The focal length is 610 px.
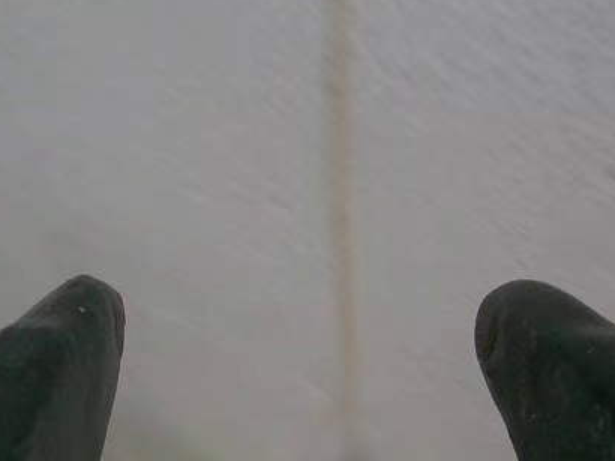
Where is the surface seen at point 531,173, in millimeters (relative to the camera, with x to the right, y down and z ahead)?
(64, -16, 182)

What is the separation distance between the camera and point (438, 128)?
0.187 metres

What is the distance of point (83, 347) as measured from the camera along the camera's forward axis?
75 mm

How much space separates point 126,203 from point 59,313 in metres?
0.217

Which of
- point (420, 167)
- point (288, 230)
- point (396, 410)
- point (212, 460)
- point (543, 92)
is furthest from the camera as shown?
point (212, 460)

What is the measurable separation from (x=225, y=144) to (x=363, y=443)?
18.7 cm

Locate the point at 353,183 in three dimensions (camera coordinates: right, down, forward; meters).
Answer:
(0.015, -0.016, 0.215)

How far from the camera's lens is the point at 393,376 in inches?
10.79

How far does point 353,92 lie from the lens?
0.630 ft

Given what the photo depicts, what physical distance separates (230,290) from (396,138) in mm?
130

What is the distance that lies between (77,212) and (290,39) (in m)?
0.176

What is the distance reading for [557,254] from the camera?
196 mm

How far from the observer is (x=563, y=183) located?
180 millimetres

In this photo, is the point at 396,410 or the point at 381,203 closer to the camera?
the point at 381,203

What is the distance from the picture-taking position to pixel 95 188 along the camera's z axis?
0.291m

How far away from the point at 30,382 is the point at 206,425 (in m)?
0.384

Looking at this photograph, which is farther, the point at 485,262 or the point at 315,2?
the point at 485,262

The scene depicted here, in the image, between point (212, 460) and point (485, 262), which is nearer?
point (485, 262)

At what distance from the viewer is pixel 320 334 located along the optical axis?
281mm

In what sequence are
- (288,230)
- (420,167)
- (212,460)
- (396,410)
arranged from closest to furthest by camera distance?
(420,167)
(288,230)
(396,410)
(212,460)

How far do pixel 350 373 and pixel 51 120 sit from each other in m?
0.181

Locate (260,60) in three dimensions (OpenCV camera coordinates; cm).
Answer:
(-1.6, -5.5, 20.0)

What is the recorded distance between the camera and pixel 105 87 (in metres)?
0.241
